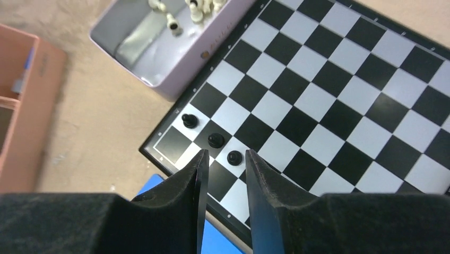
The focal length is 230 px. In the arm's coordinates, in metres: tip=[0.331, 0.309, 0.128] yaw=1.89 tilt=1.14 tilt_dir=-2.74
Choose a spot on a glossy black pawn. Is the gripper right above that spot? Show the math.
Glossy black pawn: at (235, 155)
Where the gripper would land: (243, 165)
Gap right in the image ~ -0.007 m
Gap up in the image ~ 0.010 m
Image right, in the arm's axes = (cos(yaw), sin(yaw)) = (cos(1.89), sin(1.89)) = (-0.314, 0.949)
Image up, in the arm's axes = (-sin(yaw), cos(yaw)) = (-0.949, -0.314)
Move = gap right * image right + gap up * image up = -0.007 * (-0.314, 0.949) + 0.010 * (-0.949, -0.314) = (-0.007, -0.010) m
Goal = tip + move = (0.331, 0.309) + (-0.007, -0.010) = (0.324, 0.299) m
Length of the move = sqrt((-0.007)**2 + (-0.010)**2) = 0.012 m
Lined up (within 0.02 m)? 0.012 < 0.02, so yes
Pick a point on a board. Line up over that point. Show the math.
Board: at (319, 89)
Where the gripper would land: (243, 165)
Gap right in the image ~ 0.082 m
Gap up in the image ~ 0.078 m
Image right, in the arm's axes = (cos(yaw), sin(yaw)) = (cos(1.89), sin(1.89)) = (-0.314, 0.949)
Image up, in the arm's axes = (-sin(yaw), cos(yaw)) = (-0.949, -0.314)
Move = gap right * image right + gap up * image up = 0.082 * (-0.314, 0.949) + 0.078 * (-0.949, -0.314) = (-0.100, 0.053) m
Goal = tip + move = (0.331, 0.309) + (-0.100, 0.053) = (0.231, 0.362) m
Length of the move = sqrt((-0.100)**2 + 0.053**2) = 0.113 m
Lined up before the move (within 0.02 m)? 0.113 >= 0.02, so no
